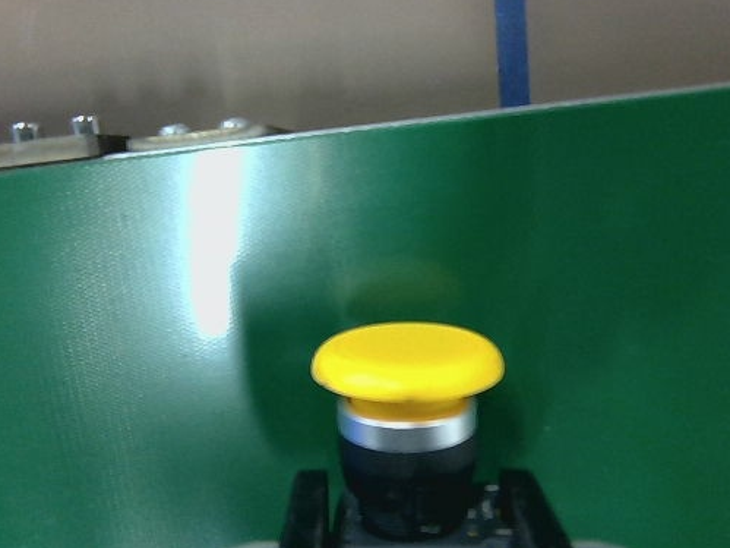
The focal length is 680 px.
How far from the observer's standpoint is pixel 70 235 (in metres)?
0.159

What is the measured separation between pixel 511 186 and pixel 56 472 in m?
0.132

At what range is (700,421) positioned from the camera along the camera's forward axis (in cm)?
16.7

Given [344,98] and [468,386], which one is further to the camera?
[344,98]

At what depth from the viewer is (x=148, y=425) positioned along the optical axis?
0.169 m

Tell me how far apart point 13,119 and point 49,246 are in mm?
85

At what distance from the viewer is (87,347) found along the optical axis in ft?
0.541

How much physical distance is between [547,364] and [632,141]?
0.184 feet

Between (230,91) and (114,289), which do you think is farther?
(230,91)

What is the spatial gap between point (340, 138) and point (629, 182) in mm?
68

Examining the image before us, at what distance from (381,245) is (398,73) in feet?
0.268

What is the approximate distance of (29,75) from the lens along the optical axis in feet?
0.714

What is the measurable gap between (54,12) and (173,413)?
0.136 m

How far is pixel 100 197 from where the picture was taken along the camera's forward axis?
0.516 feet

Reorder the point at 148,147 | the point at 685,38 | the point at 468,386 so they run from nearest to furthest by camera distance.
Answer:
1. the point at 468,386
2. the point at 148,147
3. the point at 685,38

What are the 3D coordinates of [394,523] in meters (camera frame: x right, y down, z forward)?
(0.006, 0.052, 0.143)

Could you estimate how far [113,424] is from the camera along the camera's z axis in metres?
0.169

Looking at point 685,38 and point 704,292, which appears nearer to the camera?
point 704,292

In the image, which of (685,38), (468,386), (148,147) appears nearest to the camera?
(468,386)

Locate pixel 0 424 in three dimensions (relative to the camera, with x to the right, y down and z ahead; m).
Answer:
(-0.090, 0.037, 0.169)

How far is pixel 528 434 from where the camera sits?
16.9 centimetres

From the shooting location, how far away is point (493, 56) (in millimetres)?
215

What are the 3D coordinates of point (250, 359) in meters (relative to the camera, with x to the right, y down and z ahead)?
(-0.028, 0.021, 0.165)
